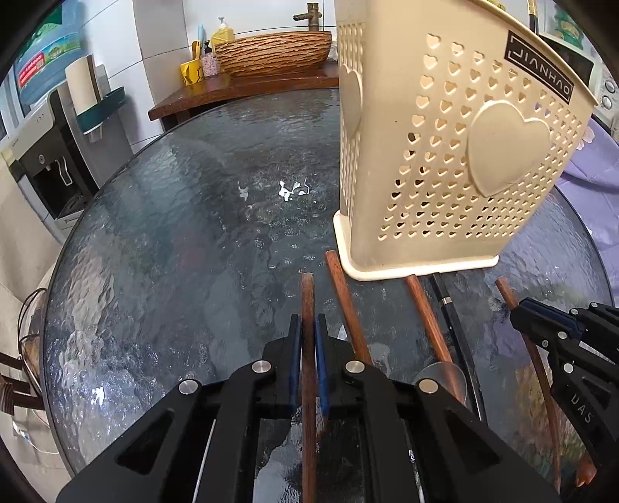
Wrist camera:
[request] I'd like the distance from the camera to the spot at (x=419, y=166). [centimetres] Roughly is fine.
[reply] 8 centimetres
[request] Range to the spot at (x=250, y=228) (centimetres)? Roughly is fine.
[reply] 18 centimetres
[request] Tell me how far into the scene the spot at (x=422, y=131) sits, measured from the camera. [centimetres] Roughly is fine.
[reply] 6 centimetres
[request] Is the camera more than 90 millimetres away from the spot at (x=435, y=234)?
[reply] Yes
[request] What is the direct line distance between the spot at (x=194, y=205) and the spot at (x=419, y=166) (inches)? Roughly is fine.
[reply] 8 inches
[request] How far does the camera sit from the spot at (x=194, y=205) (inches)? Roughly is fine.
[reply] 8 inches
